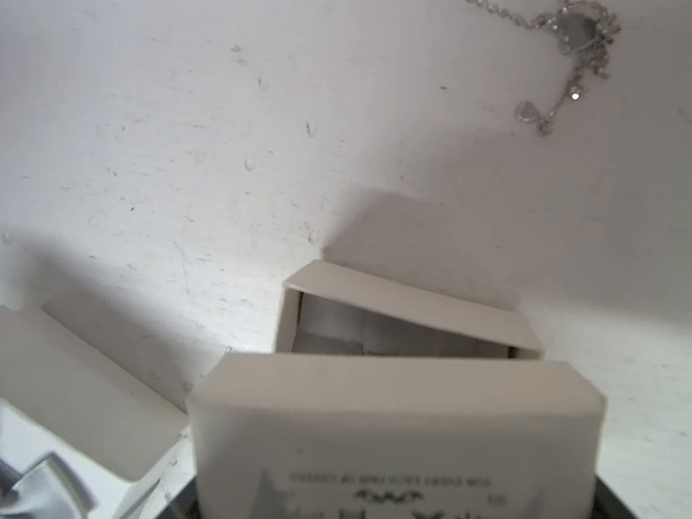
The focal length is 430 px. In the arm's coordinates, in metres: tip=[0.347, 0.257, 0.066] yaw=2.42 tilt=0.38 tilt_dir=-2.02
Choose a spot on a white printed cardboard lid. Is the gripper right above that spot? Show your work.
White printed cardboard lid: at (397, 454)
Where the gripper would land: (399, 480)
Error right in the picture ≈ 0.002 m
Error up in the picture ≈ 0.019 m
Picture right, in the arm's axes = (cos(yaw), sin(yaw)) = (cos(2.42), sin(2.42)) = (-0.751, 0.661)
Picture up, in the arm's axes = (-sin(yaw), cos(yaw)) = (-0.661, -0.751)
Move = error right * picture right + error up * picture up = 0.002 * (-0.751, 0.661) + 0.019 * (-0.661, -0.751) = (-0.014, -0.013) m
Goal = tip + move = (0.347, 0.257) + (-0.014, -0.013) = (0.333, 0.244) m
Length of the move = sqrt((-0.014)^2 + (-0.013)^2) = 0.019 m
Lined up (within 0.02 m)? 0.019 < 0.02, so yes
